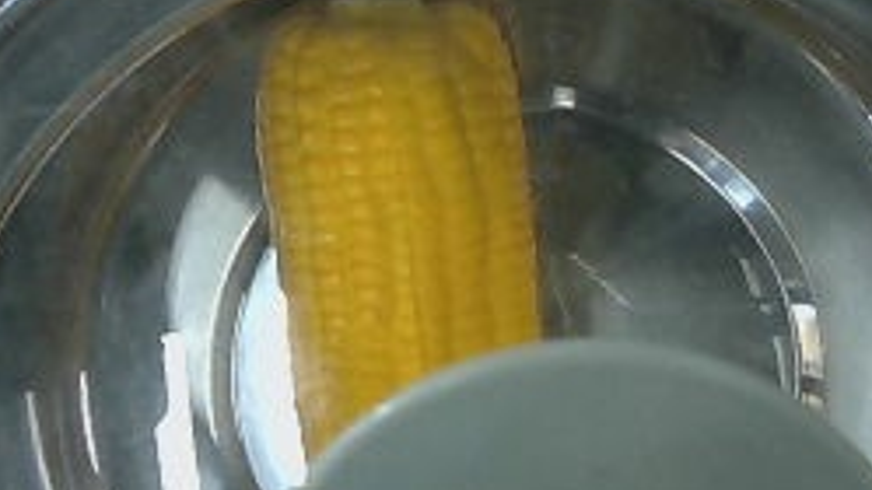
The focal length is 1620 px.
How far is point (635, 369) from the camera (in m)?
0.15
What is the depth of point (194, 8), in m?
0.23
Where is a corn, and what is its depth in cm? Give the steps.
Pixel: (390, 141)
Opposite edges: (274, 232), (527, 196)
Size in pixels = √((527 − 274)² + (232 − 196)²) = 256 px
Real size ≈ 4.8 cm
Depth = focal length × real size ÷ size in pixels = 1620 × 4.8 ÷ 256 = 30.4 cm
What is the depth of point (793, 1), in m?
0.25
